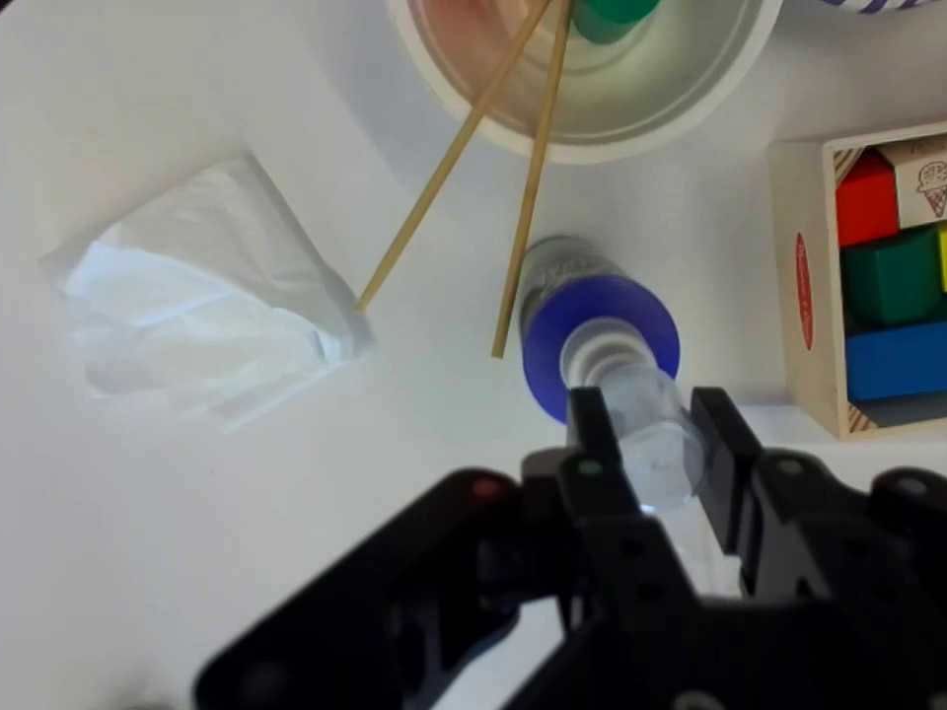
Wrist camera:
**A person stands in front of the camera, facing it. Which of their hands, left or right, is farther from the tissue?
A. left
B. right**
A.

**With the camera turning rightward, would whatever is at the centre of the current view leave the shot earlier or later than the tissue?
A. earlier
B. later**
B.

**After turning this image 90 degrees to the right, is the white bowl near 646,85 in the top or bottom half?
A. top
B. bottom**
B.

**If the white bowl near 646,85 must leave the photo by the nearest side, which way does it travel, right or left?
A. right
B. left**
A.

